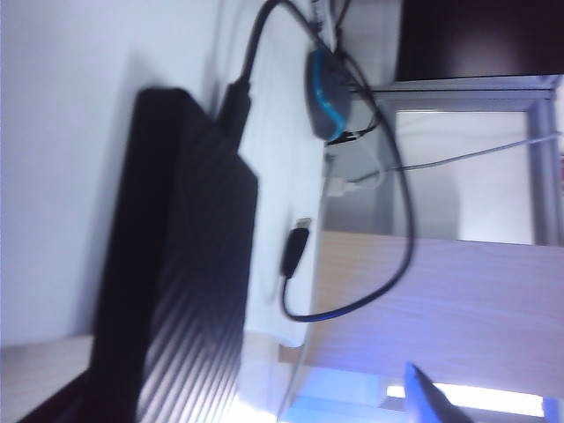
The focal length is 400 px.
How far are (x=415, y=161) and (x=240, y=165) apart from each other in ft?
2.11

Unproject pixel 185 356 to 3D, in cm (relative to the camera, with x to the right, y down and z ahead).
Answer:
(-2.9, 4.1, 11.3)

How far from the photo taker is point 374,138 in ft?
2.48

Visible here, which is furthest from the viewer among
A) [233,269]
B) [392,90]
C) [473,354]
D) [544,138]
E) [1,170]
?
[392,90]

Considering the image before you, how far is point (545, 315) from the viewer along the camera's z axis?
53.7 centimetres

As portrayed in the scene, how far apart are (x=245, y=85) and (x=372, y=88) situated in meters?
0.68

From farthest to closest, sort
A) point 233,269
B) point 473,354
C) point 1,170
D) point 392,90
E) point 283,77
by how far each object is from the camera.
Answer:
point 392,90 > point 473,354 > point 283,77 > point 233,269 > point 1,170

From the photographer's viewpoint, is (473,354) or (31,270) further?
(473,354)

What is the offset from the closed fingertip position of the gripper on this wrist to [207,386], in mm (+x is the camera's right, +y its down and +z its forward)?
(-17, 18, 34)

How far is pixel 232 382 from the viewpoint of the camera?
0.15 metres

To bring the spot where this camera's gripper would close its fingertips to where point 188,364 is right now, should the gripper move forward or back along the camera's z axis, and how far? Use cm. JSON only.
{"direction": "forward", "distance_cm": 2.0}

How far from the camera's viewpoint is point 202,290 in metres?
0.12

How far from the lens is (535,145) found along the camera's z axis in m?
0.70

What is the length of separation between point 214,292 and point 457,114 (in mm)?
732

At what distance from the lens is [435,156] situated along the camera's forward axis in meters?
0.74

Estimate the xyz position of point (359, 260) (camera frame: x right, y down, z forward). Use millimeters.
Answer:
(105, 72, 603)

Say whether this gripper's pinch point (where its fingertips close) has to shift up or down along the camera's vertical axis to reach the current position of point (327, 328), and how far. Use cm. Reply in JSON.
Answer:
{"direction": "down", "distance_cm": 13.2}

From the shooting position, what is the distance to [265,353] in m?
0.52

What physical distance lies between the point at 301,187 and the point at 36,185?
0.31 m

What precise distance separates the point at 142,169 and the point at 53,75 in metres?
0.03

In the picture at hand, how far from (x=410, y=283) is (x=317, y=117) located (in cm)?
31.2

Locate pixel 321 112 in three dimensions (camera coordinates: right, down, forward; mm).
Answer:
(30, -94, 376)

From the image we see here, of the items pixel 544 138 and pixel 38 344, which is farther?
pixel 544 138

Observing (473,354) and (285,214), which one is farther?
(473,354)

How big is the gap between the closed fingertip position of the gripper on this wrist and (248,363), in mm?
368

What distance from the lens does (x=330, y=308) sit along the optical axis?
594 mm

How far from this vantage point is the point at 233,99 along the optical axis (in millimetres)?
150
